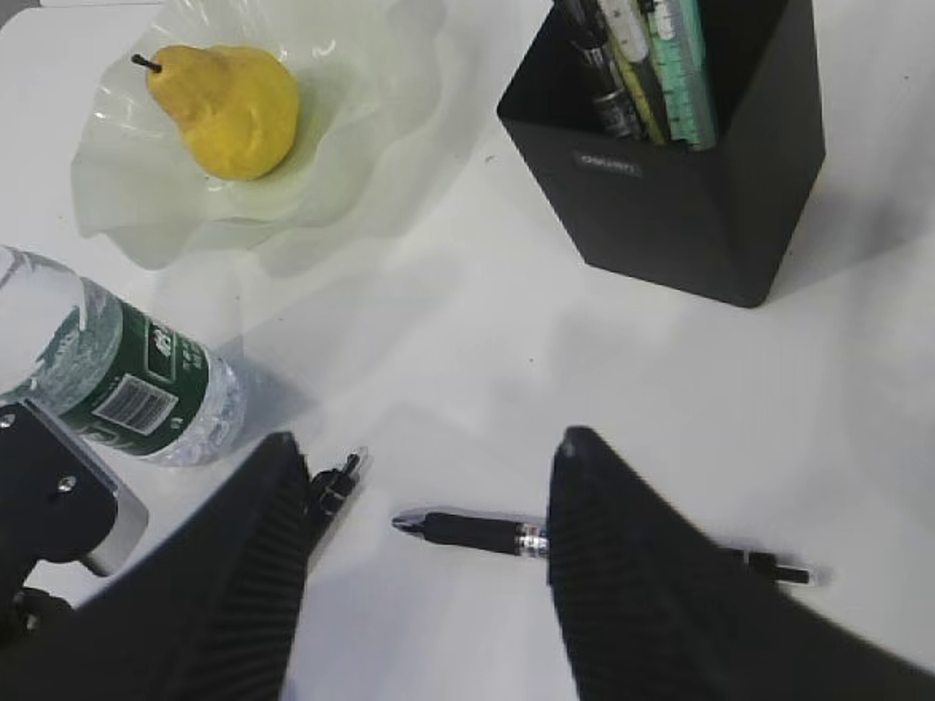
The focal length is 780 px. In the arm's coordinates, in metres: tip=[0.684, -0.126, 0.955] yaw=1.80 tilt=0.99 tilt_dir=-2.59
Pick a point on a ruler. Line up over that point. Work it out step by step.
Ruler: at (668, 11)
Going straight down, the gripper lands at: (647, 584)
Error right in the picture ≈ 0.047 m
Error up in the picture ≈ 0.161 m
Picture right, in the arm's axes = (cos(yaw), sin(yaw)) = (cos(1.80), sin(1.80)) = (-0.227, 0.974)
Picture up, in the arm's axes = (-sin(yaw), cos(yaw)) = (-0.974, -0.227)
Move = error right × picture right + error up × picture up = 0.047 × (-0.227, 0.974) + 0.161 × (-0.974, -0.227) = (-0.167, 0.009) m
Goal = tip + move = (0.684, -0.126) + (-0.167, 0.009) = (0.517, -0.117) m
Length of the move = √((-0.167)² + 0.009²) = 0.167 m
Lined up before the move (within 0.02 m)? 0.167 ≥ 0.02, so no
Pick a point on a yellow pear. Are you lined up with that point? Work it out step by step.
Yellow pear: at (231, 102)
Going straight down, the gripper lands at: (647, 584)
Error right in the picture ≈ -0.172 m
Error up in the picture ≈ 0.247 m
Picture right, in the arm's axes = (cos(yaw), sin(yaw)) = (cos(1.80), sin(1.80)) = (-0.227, 0.974)
Picture up, in the arm's axes = (-sin(yaw), cos(yaw)) = (-0.974, -0.227)
Move = error right × picture right + error up × picture up = -0.172 × (-0.227, 0.974) + 0.247 × (-0.974, -0.227) = (-0.202, -0.224) m
Goal = tip + move = (0.684, -0.126) + (-0.202, -0.224) = (0.482, -0.350) m
Length of the move = √((-0.202)² + (-0.224)²) = 0.302 m
Lined up (within 0.02 m)? 0.302 ≥ 0.02, so no
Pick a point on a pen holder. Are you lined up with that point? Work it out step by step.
Pen holder: at (674, 215)
Going straight down, the gripper lands at: (647, 584)
Error right in the picture ≈ 0.035 m
Error up in the picture ≈ 0.102 m
Picture right, in the arm's axes = (cos(yaw), sin(yaw)) = (cos(1.80), sin(1.80)) = (-0.227, 0.974)
Picture up, in the arm's axes = (-sin(yaw), cos(yaw)) = (-0.974, -0.227)
Move = error right × picture right + error up × picture up = 0.035 × (-0.227, 0.974) + 0.102 × (-0.974, -0.227) = (-0.107, 0.011) m
Goal = tip + move = (0.684, -0.126) + (-0.107, 0.011) = (0.577, -0.115) m
Length of the move = √((-0.107)² + 0.011²) = 0.108 m
Lined up (within 0.02 m)? 0.108 ≥ 0.02, so no
